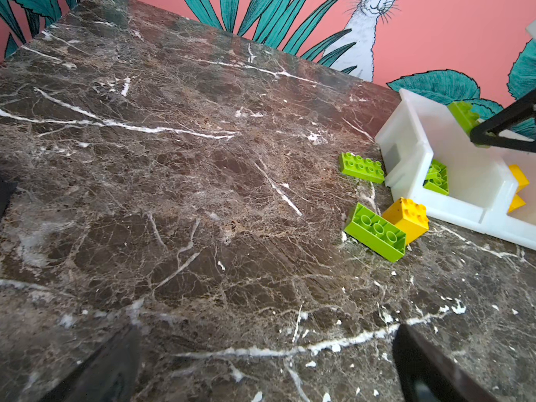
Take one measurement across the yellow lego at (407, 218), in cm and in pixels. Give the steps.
Actual size ≈ 4.0 cm
Opposite edges: (397, 228), (423, 205)
Apparent size = sqrt((423 - 397)^2 + (228 - 205)^2) = 35 px
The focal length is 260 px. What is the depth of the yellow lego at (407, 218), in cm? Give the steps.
Distance from the camera = focal length * actual size / apparent size = 260 * 4.0 / 35 = 29.7 cm
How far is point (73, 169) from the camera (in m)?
0.25
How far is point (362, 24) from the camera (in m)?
0.54
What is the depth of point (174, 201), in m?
0.26
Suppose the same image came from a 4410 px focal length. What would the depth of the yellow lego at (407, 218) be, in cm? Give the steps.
Distance from the camera = focal length * actual size / apparent size = 4410 * 4.0 / 35 = 504.0 cm
